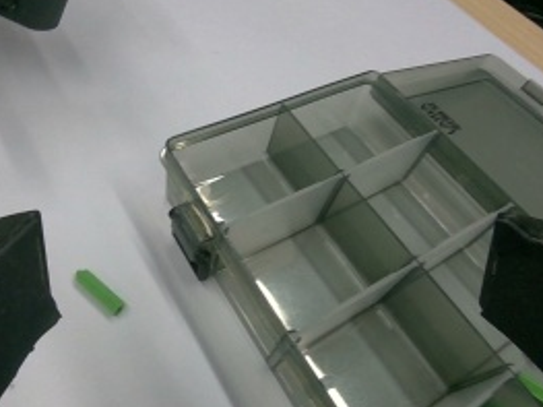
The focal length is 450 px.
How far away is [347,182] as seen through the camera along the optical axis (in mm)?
202

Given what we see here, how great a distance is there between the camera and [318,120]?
0.253m

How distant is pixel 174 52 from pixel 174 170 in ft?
0.443

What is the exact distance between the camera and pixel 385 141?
267mm

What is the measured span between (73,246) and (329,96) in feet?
0.489

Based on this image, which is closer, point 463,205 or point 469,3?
point 463,205

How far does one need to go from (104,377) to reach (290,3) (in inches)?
11.69

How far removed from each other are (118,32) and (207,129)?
0.138 m

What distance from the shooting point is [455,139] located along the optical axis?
282 mm

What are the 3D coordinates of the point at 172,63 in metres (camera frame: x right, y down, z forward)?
(-0.064, -0.090, 0.282)

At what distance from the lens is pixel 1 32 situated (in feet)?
0.870

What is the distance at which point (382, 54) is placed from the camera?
335mm

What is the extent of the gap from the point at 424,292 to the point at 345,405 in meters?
0.056

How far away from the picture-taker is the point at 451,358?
0.622ft

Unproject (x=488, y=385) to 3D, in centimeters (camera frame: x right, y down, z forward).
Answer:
(7.5, 6.4, 16.5)

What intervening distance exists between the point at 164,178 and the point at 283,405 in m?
0.123

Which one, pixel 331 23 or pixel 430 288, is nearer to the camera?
pixel 430 288

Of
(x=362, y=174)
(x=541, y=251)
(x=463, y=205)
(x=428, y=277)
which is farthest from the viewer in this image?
(x=463, y=205)

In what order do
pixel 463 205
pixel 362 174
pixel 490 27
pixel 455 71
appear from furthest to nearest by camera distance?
pixel 490 27 > pixel 455 71 > pixel 463 205 > pixel 362 174

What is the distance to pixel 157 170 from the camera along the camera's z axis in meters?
0.233

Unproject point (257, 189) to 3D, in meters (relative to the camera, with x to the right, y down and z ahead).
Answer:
(-0.008, -0.008, 0.239)

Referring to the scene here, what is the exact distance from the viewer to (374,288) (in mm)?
172
